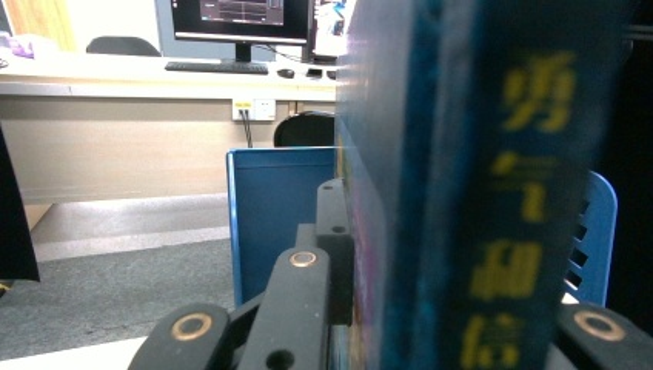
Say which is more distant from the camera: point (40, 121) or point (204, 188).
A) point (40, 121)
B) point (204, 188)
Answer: B) point (204, 188)
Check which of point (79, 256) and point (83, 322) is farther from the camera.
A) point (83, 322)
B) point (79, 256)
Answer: B) point (79, 256)
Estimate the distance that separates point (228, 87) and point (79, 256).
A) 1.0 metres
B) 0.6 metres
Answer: A) 1.0 metres
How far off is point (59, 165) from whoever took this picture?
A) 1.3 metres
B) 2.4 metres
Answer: A) 1.3 metres
